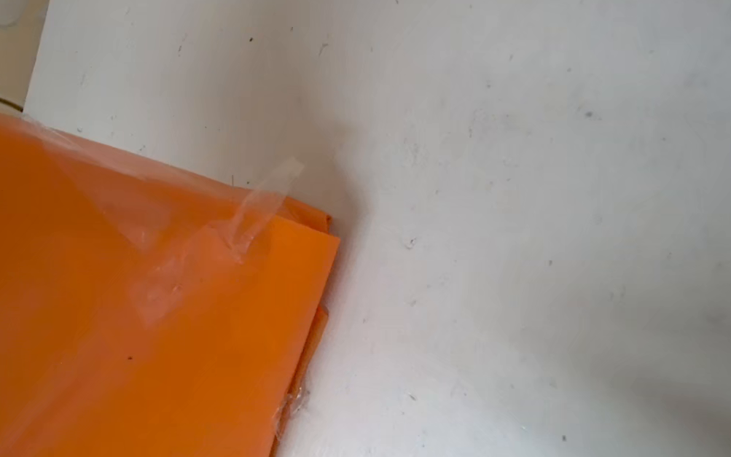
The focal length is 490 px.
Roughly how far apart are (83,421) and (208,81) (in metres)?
0.209

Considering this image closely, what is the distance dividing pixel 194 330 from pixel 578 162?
0.133 meters

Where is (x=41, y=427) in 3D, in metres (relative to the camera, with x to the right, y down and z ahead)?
(-0.097, 0.056, 0.134)

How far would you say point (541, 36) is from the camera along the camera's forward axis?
0.584 feet

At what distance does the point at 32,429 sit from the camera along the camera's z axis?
0.132 meters

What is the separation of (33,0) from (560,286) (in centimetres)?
65.8

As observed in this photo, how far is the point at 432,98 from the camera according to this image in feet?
0.652

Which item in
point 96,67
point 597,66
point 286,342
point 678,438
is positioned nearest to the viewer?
point 678,438

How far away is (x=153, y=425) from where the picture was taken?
0.159m

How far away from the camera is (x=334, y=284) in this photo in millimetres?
208

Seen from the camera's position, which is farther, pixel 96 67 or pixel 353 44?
pixel 96 67

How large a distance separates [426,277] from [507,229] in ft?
0.107

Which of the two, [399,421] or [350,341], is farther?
[350,341]

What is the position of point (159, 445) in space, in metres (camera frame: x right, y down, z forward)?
(-0.074, 0.073, 0.163)

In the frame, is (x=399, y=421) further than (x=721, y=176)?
Yes

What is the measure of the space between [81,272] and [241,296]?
0.174 ft

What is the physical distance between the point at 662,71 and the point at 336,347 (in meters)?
0.139

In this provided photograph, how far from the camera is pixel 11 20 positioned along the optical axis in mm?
553

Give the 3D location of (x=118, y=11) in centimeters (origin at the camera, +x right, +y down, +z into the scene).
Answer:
(-20.1, -16.2, 40.3)

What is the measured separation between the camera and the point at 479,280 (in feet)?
0.559

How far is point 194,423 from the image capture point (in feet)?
0.560

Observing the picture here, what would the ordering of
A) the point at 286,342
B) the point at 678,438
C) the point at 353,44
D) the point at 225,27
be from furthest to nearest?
the point at 225,27
the point at 353,44
the point at 286,342
the point at 678,438

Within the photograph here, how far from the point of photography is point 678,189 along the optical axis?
5.66 inches
